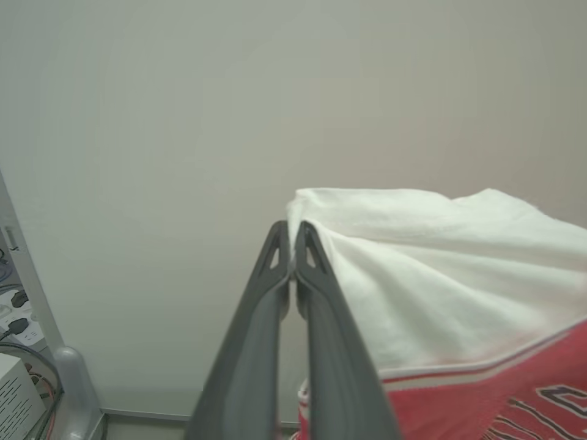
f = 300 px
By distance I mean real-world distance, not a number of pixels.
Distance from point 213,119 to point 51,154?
Just about 0.17 m.
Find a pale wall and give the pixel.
318,92
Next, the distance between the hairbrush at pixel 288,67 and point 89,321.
I don't see the hairbrush anywhere in the frame.
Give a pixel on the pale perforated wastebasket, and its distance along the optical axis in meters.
I can't spot any pale perforated wastebasket.
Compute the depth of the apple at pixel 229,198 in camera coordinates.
I don't see an apple.
